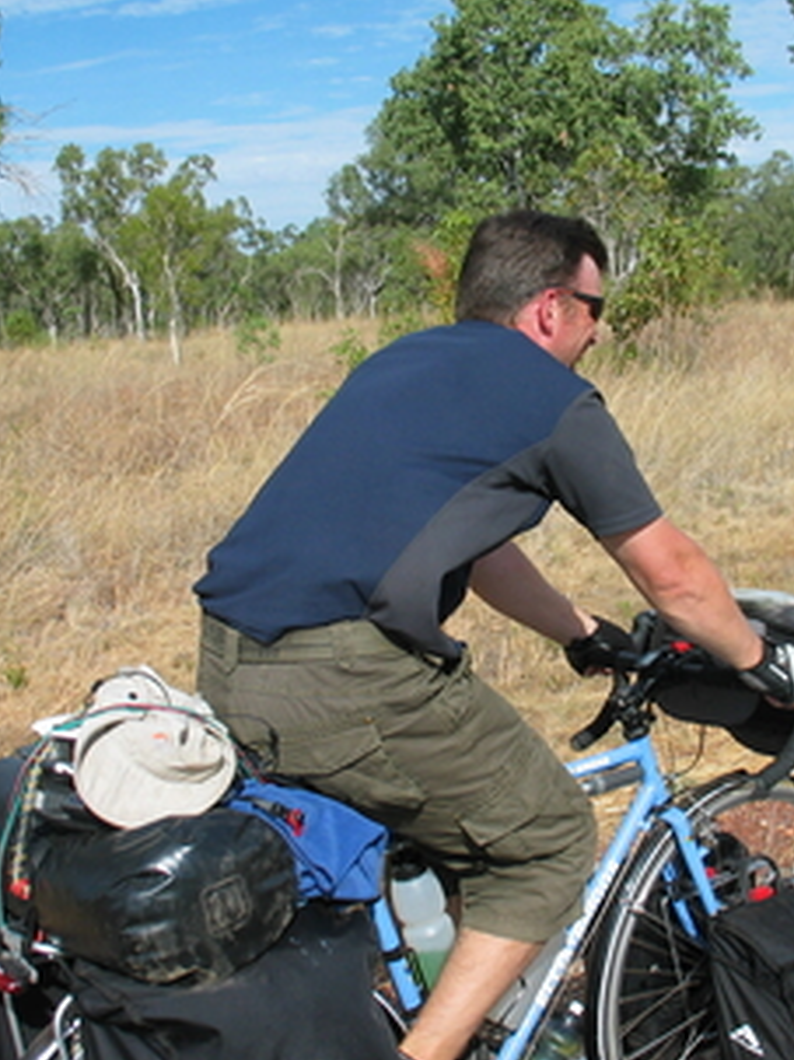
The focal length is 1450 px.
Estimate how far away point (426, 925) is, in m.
2.750
